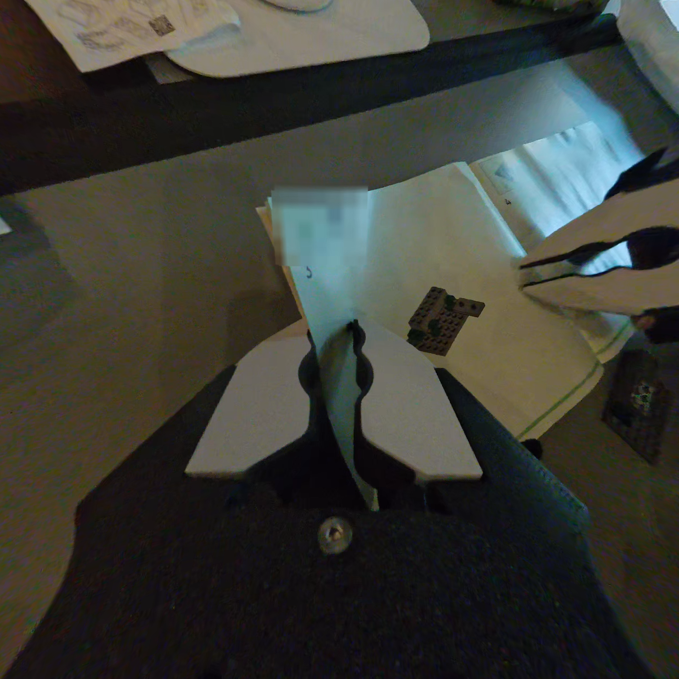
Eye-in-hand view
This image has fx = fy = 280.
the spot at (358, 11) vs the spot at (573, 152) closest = spot at (358, 11)
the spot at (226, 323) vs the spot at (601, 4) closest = spot at (226, 323)
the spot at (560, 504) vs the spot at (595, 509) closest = spot at (560, 504)
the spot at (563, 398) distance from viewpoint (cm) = 19
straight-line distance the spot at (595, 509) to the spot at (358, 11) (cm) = 40
